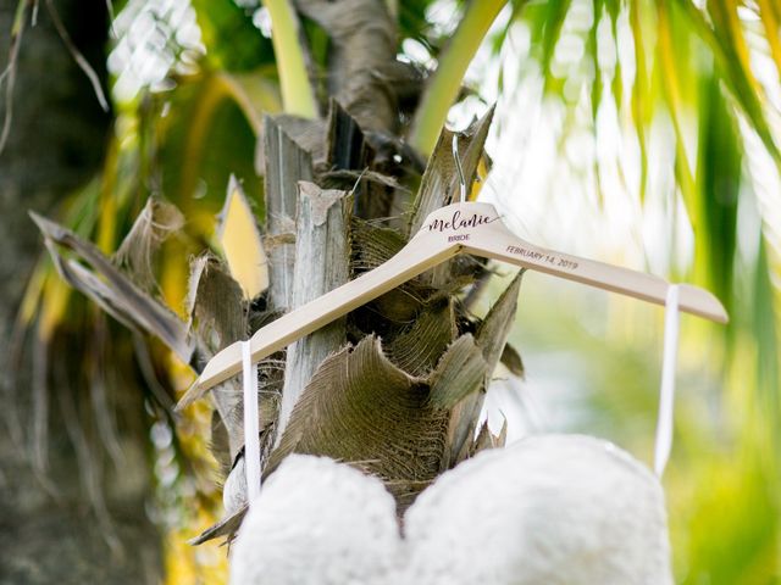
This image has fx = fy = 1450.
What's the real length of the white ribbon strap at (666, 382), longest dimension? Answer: ~13.9 cm.
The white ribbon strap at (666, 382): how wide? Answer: ~0.9 cm.
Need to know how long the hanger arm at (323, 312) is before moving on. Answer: ~25.6 cm.
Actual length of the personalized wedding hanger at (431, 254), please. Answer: ~42.0 cm.
